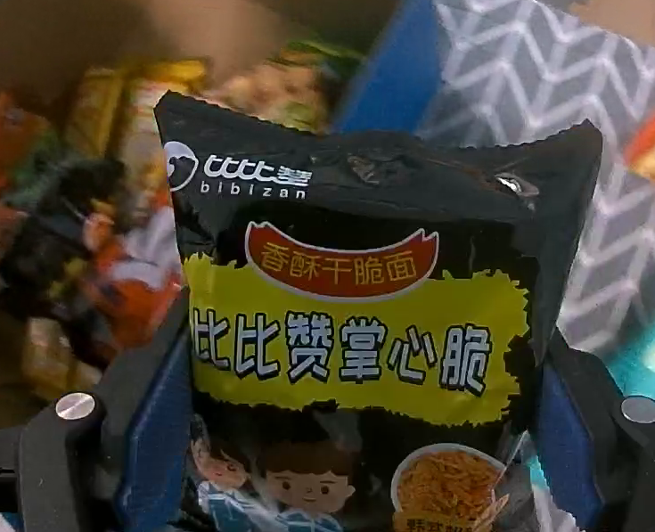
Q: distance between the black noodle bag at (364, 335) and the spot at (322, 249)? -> 1.6 cm.
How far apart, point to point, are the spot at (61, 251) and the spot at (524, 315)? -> 22.3 cm.
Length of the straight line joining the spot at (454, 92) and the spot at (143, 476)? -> 26.7 cm.
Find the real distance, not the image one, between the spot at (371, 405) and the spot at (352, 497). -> 2.1 cm.
